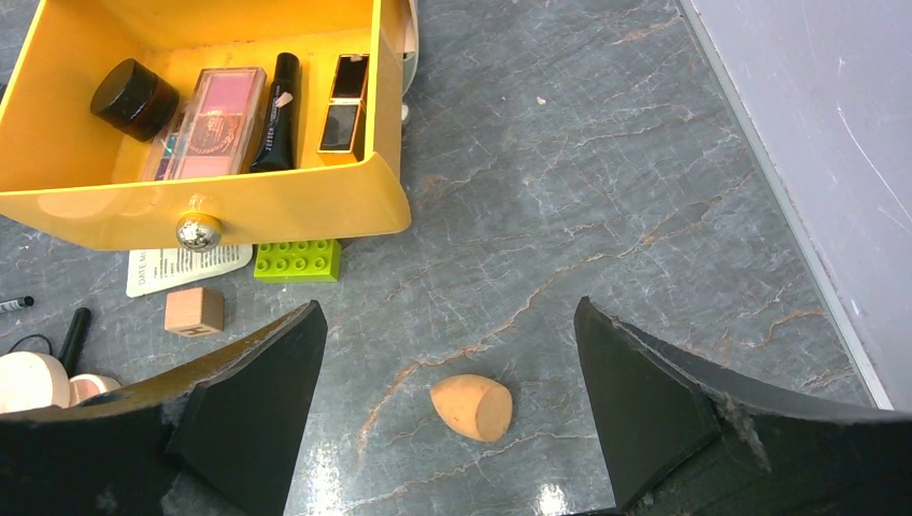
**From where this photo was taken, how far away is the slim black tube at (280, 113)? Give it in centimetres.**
about 30.2 centimetres

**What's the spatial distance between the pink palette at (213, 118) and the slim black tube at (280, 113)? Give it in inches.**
about 1.7 inches

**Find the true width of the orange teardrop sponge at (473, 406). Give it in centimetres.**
about 3.9 centimetres

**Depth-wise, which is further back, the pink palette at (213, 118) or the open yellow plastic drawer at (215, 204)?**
the pink palette

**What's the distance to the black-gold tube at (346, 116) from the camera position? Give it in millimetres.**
about 287 millimetres

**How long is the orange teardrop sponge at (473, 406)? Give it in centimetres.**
about 5.6 centimetres

